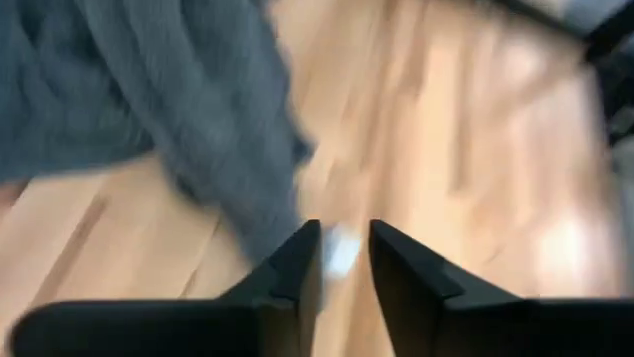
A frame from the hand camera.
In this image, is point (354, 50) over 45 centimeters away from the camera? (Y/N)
N

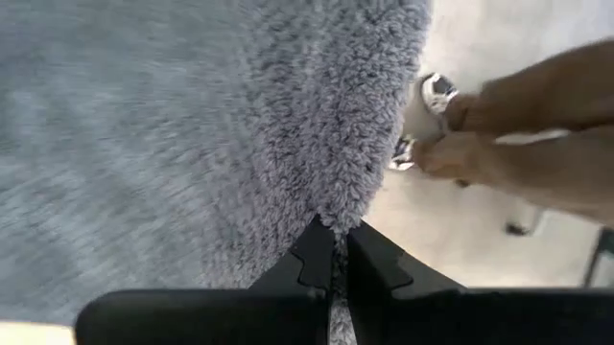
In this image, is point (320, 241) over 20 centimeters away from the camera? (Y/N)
N

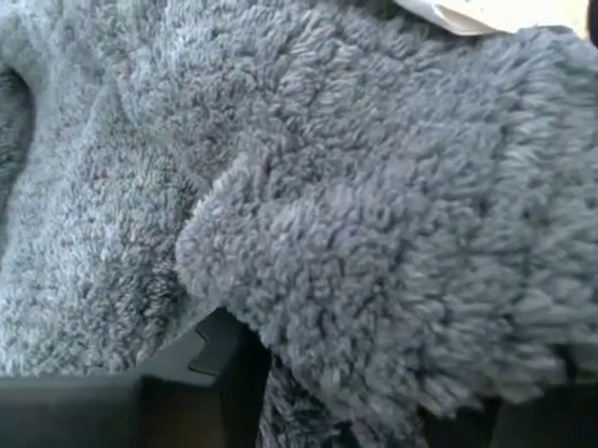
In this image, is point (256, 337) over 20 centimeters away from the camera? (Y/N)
N

